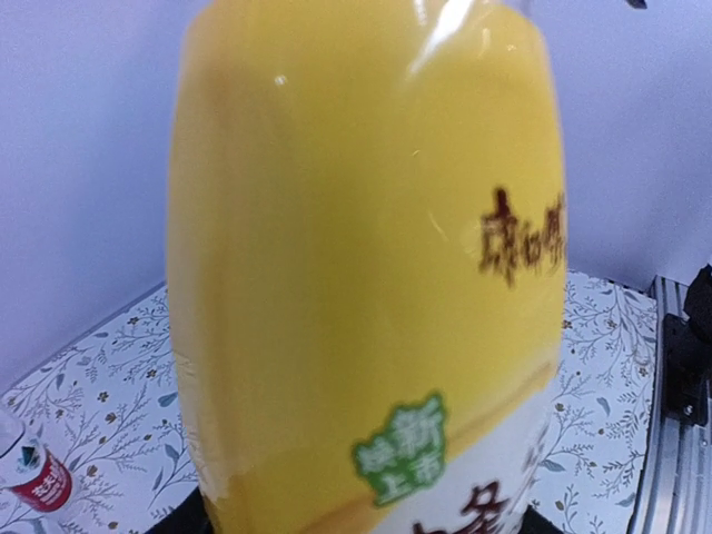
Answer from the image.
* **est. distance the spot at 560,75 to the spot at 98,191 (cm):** 71.8
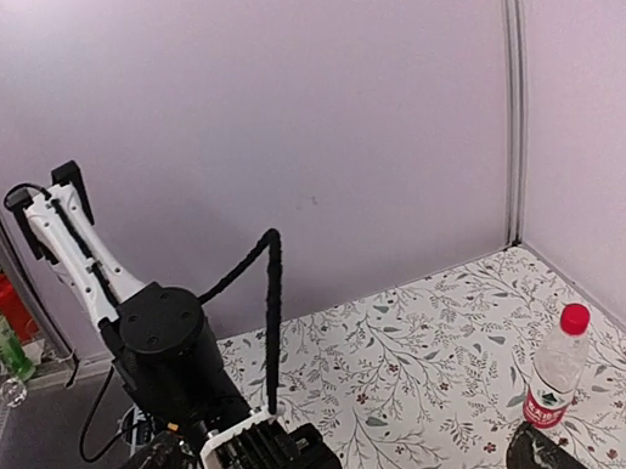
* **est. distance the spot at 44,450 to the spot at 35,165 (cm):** 50.6
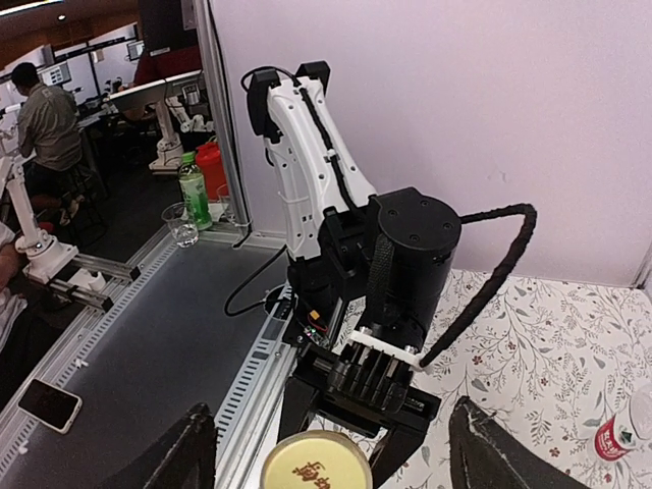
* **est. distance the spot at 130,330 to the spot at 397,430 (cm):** 63.0
